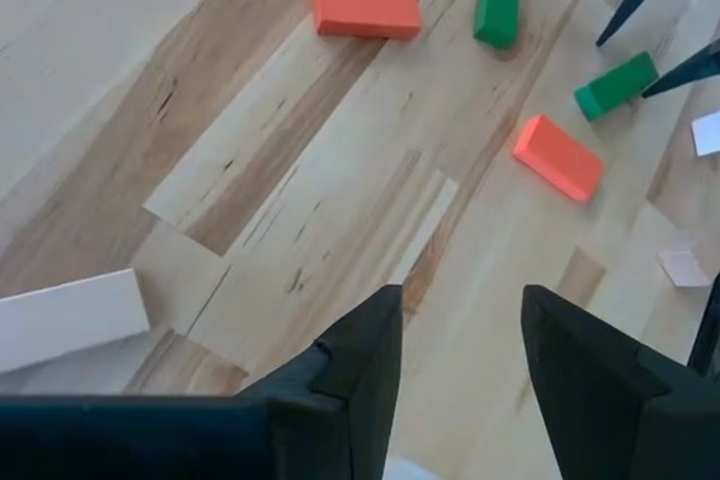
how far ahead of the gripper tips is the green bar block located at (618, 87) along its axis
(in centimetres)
25.9 cm forward.
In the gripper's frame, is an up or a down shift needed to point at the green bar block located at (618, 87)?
Up.
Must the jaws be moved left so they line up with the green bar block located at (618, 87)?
No.
